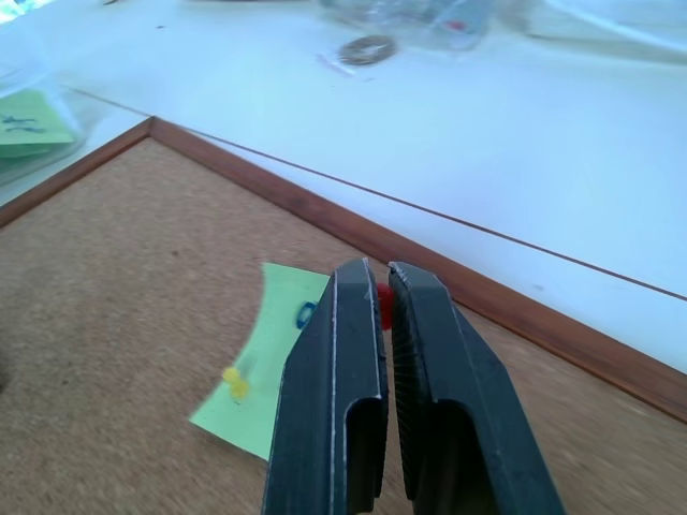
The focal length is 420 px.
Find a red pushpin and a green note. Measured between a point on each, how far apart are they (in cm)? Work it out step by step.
Red pushpin: at (388, 292), depth ~ 9.0 cm
Green note: at (244, 423), depth ~ 15.9 cm
Difference across the image ~ 7.2 cm
Depth difference = 15.9 - 9.0 = 6.9 cm
Straight-line distance = sqrt(difference across the image**2 + depth difference**2) = sqrt(7.2**2 + 6.9**2) = 10.0 cm
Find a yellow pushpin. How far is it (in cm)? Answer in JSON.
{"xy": [239, 386], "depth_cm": 16.9}
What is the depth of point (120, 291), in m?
0.214
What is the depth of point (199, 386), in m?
0.173
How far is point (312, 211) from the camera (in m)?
0.230
